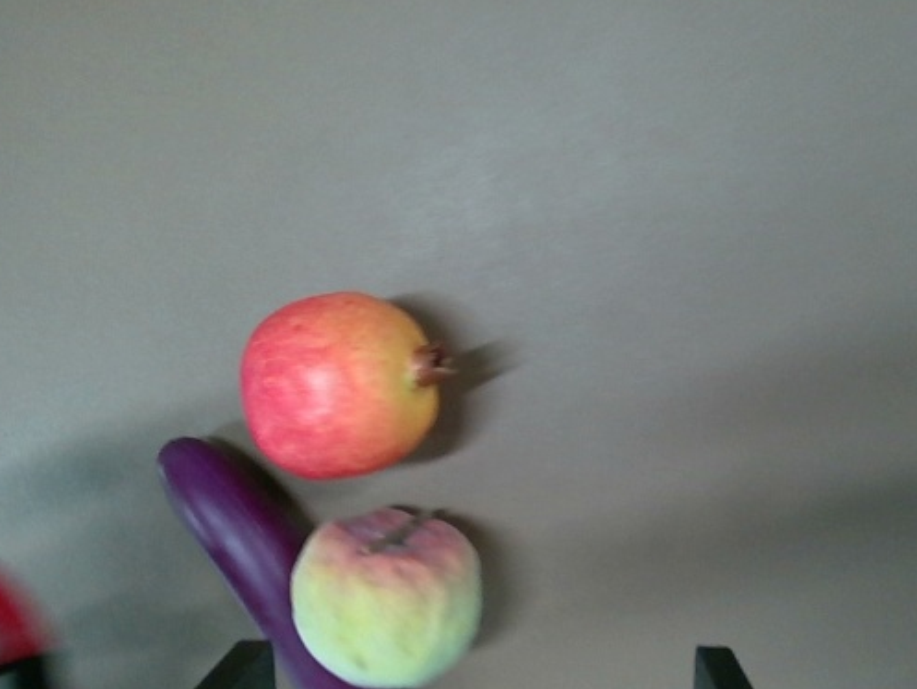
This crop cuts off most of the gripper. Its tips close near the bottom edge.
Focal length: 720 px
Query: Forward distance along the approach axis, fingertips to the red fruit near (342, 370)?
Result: 12cm
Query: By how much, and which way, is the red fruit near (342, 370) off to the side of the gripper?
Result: 6cm left
